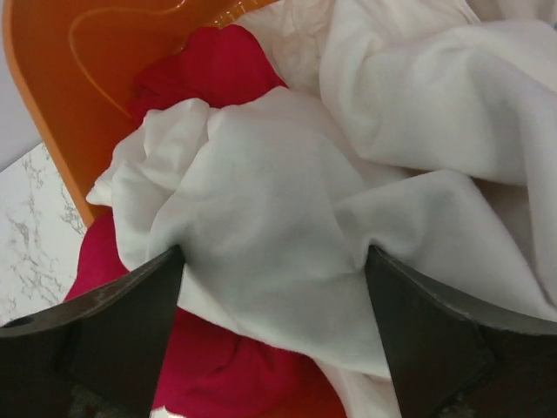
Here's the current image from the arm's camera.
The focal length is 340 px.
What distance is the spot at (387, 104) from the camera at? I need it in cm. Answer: 15.3 cm
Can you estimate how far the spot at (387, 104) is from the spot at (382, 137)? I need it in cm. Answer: 1.5 cm
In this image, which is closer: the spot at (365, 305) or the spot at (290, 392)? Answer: The spot at (365, 305)
